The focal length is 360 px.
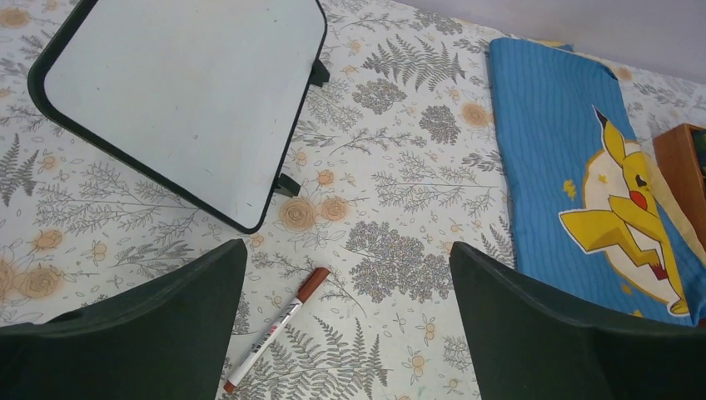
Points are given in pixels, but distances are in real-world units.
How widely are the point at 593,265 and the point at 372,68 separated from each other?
38.0 cm

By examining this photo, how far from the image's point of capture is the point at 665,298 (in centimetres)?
43.3

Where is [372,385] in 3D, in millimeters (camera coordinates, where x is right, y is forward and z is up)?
(17, 348, -177)

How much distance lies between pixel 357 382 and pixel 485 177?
0.960 ft

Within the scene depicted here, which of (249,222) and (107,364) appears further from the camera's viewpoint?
(249,222)

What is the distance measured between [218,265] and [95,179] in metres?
0.328

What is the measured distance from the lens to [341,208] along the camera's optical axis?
0.407 meters

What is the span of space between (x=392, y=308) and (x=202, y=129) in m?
0.253

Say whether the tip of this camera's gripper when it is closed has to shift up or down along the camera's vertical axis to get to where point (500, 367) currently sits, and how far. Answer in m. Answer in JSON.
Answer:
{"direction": "down", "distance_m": 0.027}

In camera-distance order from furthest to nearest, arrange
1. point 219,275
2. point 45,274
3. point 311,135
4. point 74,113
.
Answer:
point 311,135
point 45,274
point 74,113
point 219,275

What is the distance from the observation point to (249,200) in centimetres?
34.1

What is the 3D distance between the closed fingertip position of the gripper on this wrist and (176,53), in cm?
21.2

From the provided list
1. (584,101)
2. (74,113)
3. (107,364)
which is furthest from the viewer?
(584,101)

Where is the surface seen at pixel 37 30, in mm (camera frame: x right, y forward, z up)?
(-360, 402, 196)

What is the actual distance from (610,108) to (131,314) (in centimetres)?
66.7

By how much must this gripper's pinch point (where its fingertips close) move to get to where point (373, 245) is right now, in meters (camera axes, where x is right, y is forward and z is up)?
(0.023, 0.250, -0.028)

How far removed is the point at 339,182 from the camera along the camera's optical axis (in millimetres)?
417

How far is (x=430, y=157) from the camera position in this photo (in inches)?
18.04

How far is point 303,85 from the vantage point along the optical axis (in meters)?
0.414

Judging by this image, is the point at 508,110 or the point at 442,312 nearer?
the point at 442,312

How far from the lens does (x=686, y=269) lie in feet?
1.496

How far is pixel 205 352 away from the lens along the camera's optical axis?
0.108 metres

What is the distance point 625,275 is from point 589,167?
154 mm

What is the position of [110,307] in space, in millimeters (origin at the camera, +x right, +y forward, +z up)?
(-54, 79, -23)

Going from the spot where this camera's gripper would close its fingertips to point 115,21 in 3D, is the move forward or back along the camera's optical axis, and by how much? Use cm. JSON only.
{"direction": "forward", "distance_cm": 7.2}

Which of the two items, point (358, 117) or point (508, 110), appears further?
point (508, 110)

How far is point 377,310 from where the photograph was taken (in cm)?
37.5
